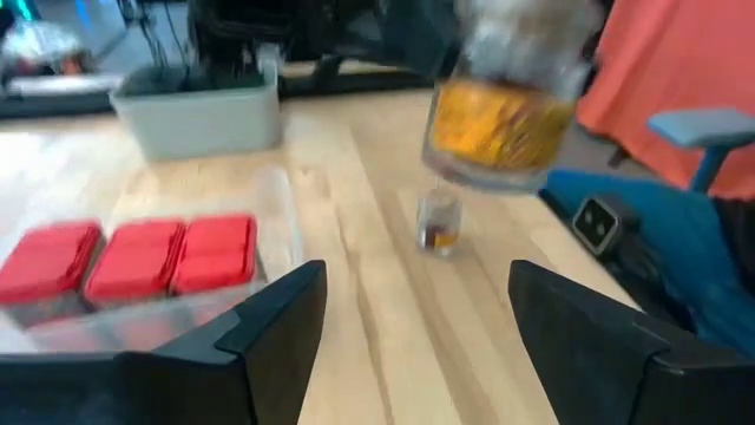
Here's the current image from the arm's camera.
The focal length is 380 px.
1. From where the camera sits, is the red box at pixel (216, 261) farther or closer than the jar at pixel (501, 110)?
farther
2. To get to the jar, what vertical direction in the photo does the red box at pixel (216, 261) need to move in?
up
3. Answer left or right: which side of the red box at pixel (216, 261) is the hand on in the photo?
right
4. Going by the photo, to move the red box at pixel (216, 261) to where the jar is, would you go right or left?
right
